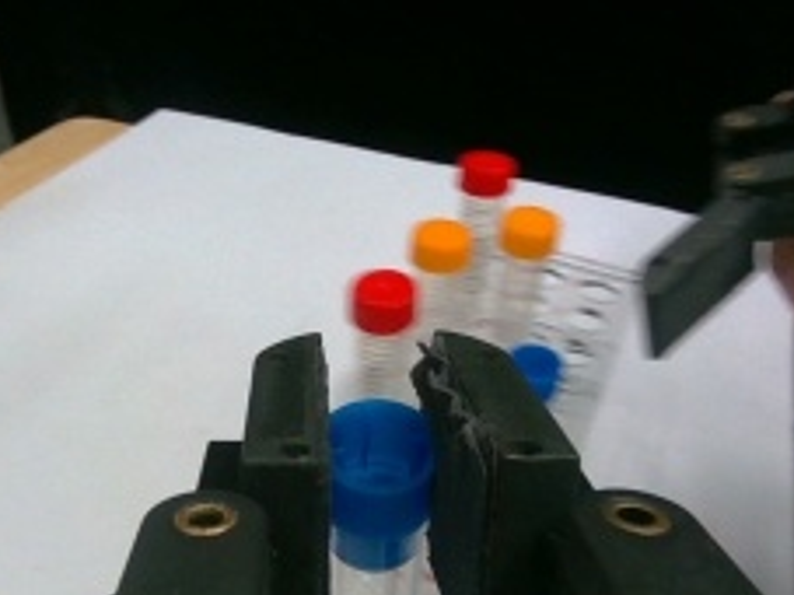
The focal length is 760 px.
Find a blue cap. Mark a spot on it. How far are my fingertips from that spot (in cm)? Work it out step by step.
Where the fingertips would meet: pixel (369, 426), depth ≈ 11.4 cm
Blue cap: pixel (379, 428), depth ≈ 9.4 cm
Ahead = object depth − fingertip depth = 9.4 − 11.4 = -2.0 cm
Right of the fingertips ≈ 0.0 cm
Down from the fingertips ≈ -0.1 cm
Distance = √(ahead² + right² + down²) = √((-2.0)² + 0.0² + (-0.1)²) = 2.0 cm
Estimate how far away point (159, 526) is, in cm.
6.9
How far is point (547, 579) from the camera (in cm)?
7.5
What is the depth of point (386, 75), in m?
1.012
